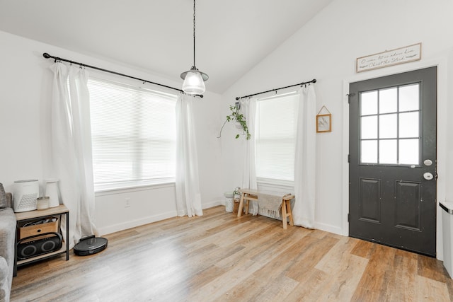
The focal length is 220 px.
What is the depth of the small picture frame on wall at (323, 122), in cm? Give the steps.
Edges: (323, 114), (323, 132)
True size ≈ 28.0 cm
Size in pixels = 132 - 114 = 18 px
Depth = focal length * true size / size in pixels = 220 * 28.0 / 18 = 342.2 cm
